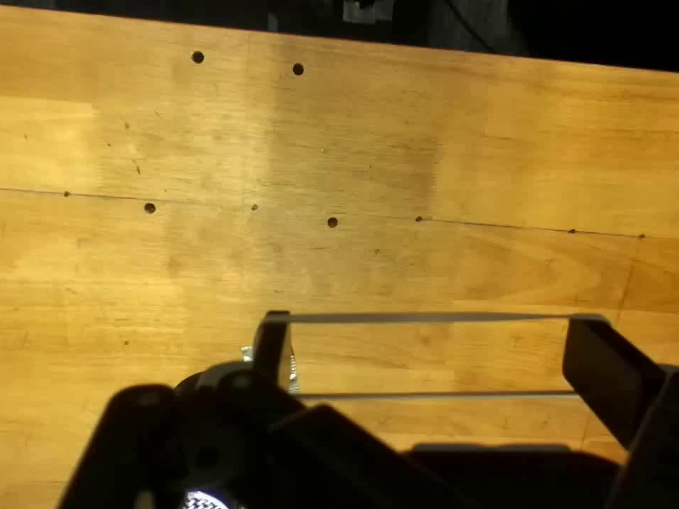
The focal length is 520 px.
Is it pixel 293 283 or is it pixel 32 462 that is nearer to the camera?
pixel 293 283

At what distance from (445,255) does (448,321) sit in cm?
6.7

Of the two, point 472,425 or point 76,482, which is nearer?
point 76,482

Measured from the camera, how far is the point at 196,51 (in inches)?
15.92

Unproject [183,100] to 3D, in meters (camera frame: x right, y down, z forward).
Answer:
(-0.125, -0.124, 0.416)

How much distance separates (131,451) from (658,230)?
0.513 m

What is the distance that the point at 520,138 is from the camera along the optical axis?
444mm

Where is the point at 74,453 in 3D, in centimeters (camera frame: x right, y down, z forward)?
(-27.1, 20.4, 52.6)

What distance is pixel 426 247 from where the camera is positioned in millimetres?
474

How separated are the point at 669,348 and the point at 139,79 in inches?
21.85

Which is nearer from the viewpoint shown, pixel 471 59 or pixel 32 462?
pixel 471 59

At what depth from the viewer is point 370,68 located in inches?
16.42

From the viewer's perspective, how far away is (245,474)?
4.54 inches

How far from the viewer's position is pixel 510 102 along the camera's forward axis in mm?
433

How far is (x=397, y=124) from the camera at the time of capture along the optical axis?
0.434 meters

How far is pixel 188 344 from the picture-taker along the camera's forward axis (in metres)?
0.493

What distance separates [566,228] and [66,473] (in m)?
0.554
